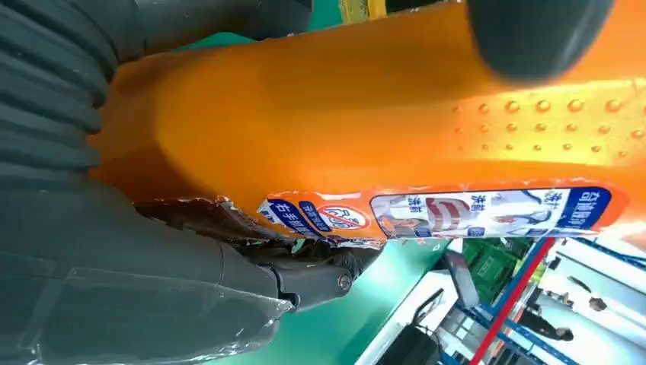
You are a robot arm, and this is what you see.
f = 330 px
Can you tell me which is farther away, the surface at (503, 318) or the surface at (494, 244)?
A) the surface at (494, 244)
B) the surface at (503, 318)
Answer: A
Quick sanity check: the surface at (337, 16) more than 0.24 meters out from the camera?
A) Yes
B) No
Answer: A
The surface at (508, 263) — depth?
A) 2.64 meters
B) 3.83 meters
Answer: A
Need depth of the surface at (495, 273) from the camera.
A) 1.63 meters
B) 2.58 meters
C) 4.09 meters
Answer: B
